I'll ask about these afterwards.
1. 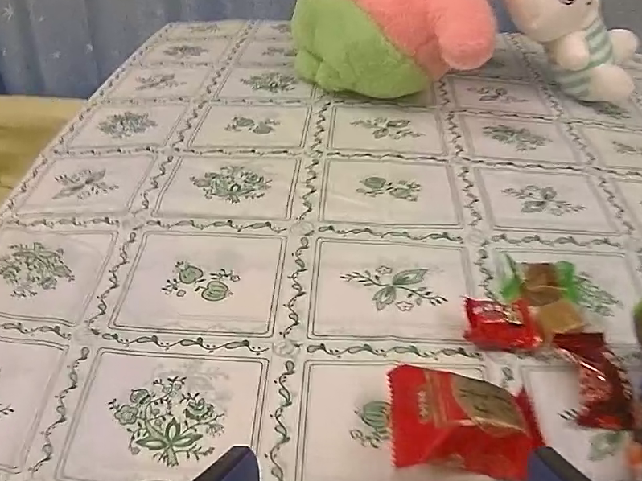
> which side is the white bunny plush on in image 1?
right
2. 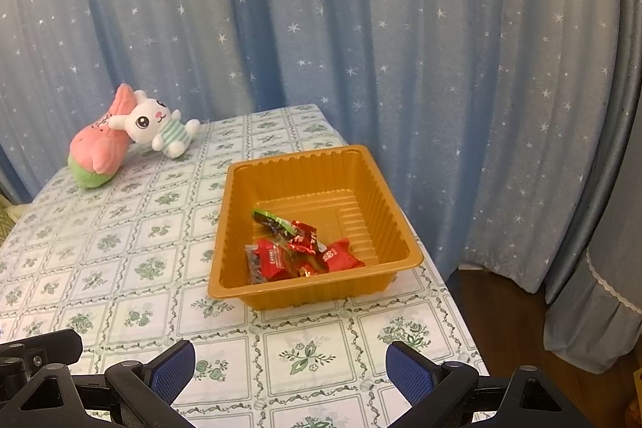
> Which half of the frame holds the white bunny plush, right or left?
left
